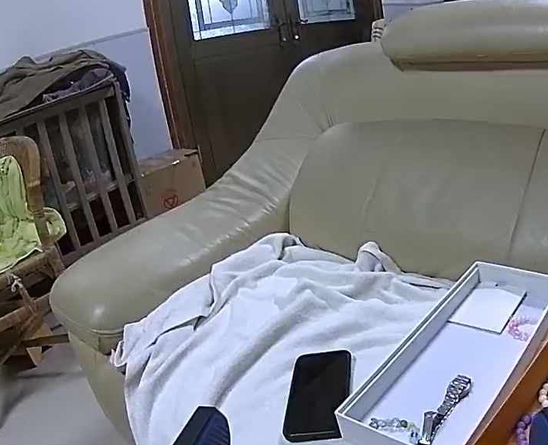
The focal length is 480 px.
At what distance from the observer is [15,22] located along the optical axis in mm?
2103

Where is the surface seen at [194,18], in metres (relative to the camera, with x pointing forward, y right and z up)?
(2.884, -0.564, 1.329)

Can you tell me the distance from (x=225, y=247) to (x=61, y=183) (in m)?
1.273

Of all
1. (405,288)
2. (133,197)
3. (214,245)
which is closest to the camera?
(405,288)

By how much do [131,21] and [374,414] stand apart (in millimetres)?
2711

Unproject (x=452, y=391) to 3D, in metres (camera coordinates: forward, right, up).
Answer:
(0.454, 0.186, -0.179)

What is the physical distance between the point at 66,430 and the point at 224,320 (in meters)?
0.816

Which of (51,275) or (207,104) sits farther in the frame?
(207,104)

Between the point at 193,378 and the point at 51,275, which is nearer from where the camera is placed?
the point at 193,378

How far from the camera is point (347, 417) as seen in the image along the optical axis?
1.409ft

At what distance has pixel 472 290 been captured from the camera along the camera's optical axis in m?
0.621

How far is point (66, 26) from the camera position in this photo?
2.307 m

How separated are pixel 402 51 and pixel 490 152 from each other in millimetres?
321

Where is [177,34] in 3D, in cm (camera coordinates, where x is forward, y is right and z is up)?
(281.6, -64.8, 118.8)

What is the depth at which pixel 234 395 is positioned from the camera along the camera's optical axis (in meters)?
0.561

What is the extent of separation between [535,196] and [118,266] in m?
0.721

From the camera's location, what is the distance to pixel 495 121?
76.3 centimetres

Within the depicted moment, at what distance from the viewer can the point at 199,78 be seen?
9.825ft

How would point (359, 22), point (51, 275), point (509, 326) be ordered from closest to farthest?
point (509, 326)
point (51, 275)
point (359, 22)

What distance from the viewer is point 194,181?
2.548m

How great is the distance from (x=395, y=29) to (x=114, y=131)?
1.411m

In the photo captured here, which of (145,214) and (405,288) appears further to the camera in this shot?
(145,214)

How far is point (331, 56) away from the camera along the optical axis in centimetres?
114.5
